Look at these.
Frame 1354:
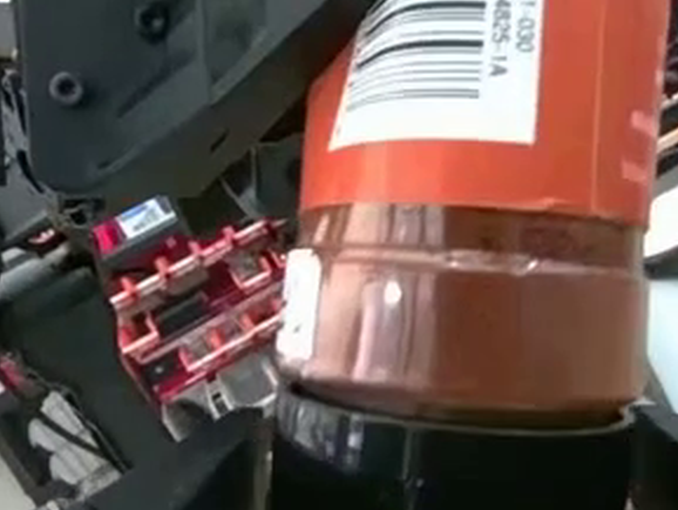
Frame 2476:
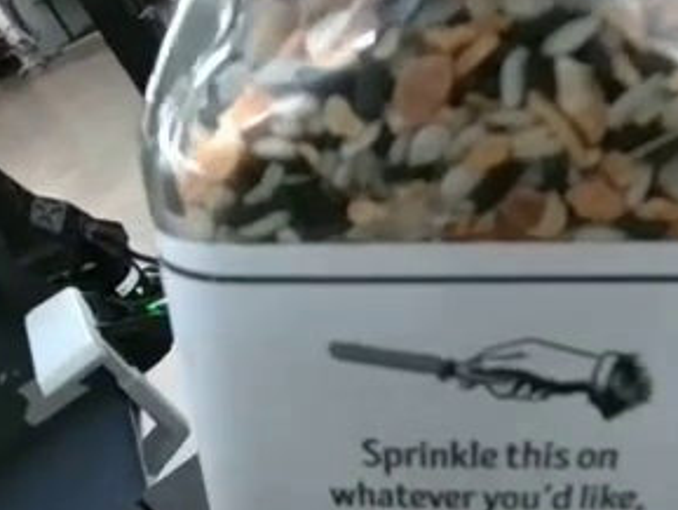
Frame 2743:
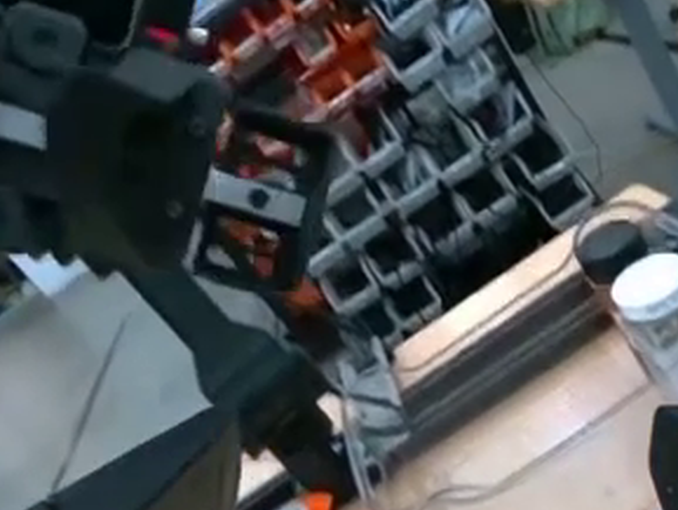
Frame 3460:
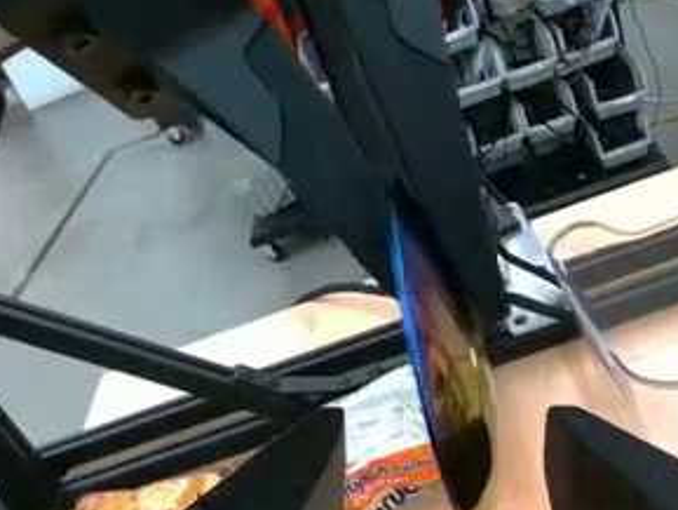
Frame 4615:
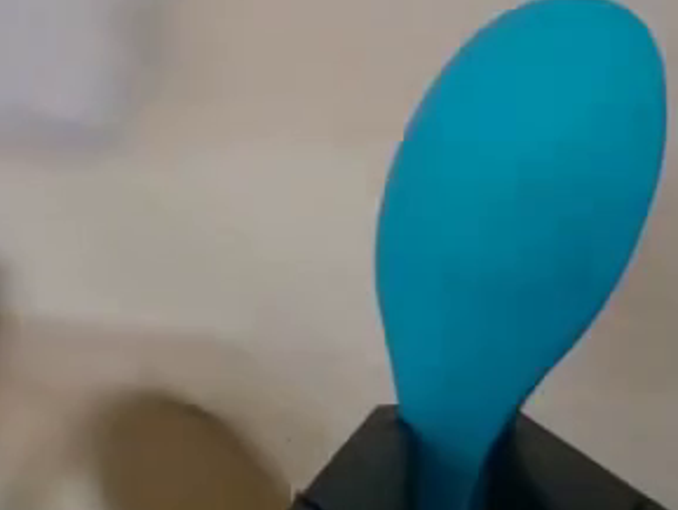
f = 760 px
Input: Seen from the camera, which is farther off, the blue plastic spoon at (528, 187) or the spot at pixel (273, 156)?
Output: spot at pixel (273, 156)
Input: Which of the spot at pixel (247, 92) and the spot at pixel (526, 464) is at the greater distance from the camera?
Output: spot at pixel (247, 92)
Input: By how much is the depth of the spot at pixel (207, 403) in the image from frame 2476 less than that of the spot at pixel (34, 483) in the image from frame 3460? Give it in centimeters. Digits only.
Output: 52.6
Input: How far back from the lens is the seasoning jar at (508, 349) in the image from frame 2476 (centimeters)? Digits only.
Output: 5.4
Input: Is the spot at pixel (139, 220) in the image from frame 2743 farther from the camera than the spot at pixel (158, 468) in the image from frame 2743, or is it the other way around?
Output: spot at pixel (139, 220) in the image from frame 2743
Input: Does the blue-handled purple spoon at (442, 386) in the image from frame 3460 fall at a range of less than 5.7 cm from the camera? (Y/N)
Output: N.
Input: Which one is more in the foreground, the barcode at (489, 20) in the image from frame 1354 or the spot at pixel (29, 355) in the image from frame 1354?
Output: barcode at (489, 20) in the image from frame 1354
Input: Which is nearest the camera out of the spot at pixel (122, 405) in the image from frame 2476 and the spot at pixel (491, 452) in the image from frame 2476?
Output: spot at pixel (491, 452) in the image from frame 2476
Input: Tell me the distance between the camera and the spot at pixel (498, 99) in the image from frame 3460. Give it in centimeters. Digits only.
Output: 209.5
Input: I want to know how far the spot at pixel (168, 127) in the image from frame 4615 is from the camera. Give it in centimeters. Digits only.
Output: 20.2
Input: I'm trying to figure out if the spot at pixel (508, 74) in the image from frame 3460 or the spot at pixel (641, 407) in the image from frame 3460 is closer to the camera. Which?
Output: spot at pixel (641, 407) in the image from frame 3460
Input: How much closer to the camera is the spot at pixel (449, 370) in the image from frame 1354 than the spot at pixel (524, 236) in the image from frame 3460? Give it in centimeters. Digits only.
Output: 55.0
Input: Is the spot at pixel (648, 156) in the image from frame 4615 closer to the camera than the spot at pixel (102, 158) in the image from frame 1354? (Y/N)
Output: Y.
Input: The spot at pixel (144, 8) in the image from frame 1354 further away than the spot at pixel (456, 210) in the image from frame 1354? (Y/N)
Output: Y.
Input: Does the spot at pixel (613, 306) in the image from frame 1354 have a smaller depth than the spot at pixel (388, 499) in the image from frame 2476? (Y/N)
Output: N.
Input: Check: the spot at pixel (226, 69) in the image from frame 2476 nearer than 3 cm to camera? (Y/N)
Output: N.
